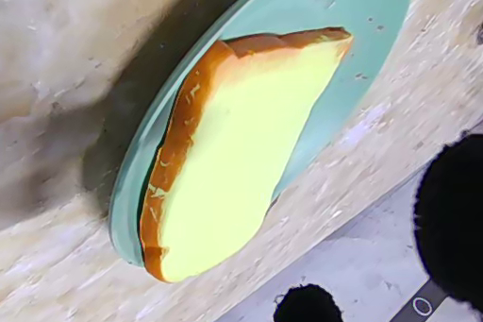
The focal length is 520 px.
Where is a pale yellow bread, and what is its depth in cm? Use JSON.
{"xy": [258, 80], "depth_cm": 20.6}
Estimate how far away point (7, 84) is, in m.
0.143
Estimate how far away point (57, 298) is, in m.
0.269
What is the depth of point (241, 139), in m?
0.228
